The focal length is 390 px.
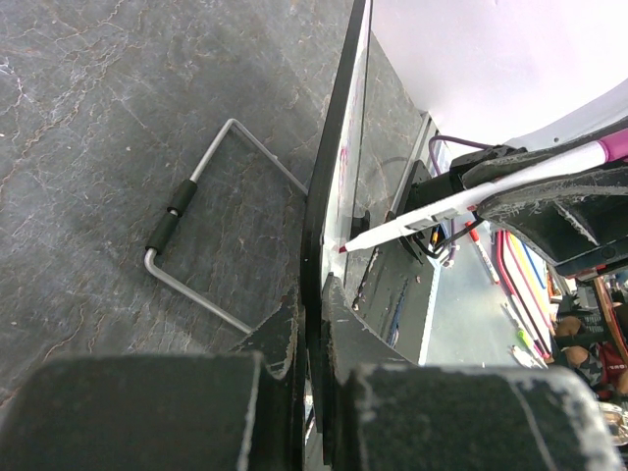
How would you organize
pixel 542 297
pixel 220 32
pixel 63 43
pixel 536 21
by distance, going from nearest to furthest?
pixel 63 43 → pixel 220 32 → pixel 536 21 → pixel 542 297

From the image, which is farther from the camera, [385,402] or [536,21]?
[536,21]

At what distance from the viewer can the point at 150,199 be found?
0.24 metres

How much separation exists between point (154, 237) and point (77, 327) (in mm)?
63

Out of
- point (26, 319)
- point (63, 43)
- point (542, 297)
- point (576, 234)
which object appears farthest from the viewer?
point (542, 297)

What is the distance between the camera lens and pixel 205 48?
323 mm

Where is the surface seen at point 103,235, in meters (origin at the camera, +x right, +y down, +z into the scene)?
(-0.118, -0.001, 0.209)

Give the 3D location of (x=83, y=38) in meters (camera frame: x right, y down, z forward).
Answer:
(-0.148, -0.124, 0.239)

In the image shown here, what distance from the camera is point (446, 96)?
74.7cm

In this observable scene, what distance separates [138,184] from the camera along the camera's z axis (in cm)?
23.5

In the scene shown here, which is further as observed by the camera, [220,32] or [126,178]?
[220,32]

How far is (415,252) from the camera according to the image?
1.630ft

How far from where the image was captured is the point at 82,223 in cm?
20.3

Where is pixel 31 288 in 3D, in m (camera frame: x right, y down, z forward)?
(-0.133, 0.024, 0.176)

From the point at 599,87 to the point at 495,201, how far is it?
0.68 meters

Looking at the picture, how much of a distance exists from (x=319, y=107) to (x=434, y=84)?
39.4 cm

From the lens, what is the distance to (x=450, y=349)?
19.91 inches

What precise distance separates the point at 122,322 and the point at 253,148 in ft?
0.59

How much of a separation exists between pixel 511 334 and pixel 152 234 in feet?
2.37

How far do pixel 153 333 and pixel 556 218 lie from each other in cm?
22.1

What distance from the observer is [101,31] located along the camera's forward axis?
25.0cm

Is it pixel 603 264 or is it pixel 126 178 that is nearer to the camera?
pixel 603 264

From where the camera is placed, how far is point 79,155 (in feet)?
0.70
